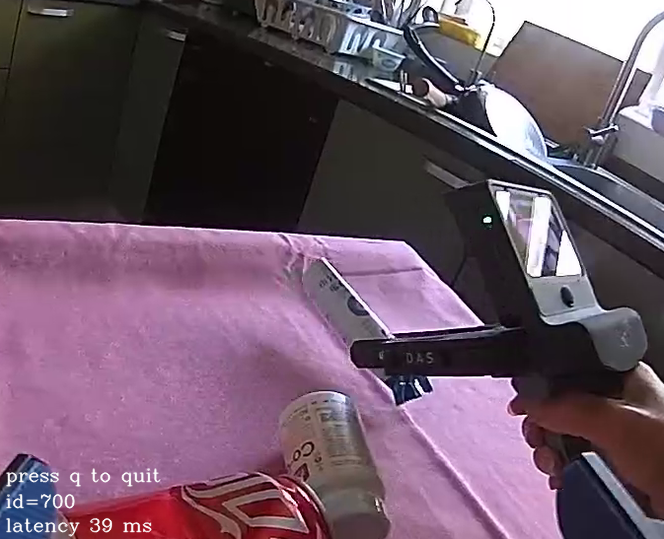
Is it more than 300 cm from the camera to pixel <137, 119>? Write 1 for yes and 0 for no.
0
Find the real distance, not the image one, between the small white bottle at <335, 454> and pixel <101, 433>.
12.7 cm
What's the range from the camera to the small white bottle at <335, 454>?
28.7 cm
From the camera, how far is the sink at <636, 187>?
130.3 cm
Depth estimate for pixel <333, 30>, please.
152.8 cm
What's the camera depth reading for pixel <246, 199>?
146.7 cm
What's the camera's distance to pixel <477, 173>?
103.6 cm
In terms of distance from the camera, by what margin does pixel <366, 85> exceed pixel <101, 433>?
88.8 cm
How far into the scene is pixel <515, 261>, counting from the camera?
30.3 cm
